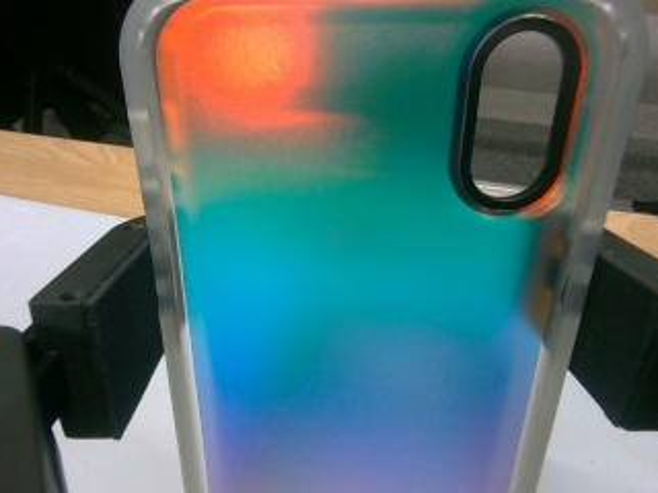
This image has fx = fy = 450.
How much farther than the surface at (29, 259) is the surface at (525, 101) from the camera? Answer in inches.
45.4 inches
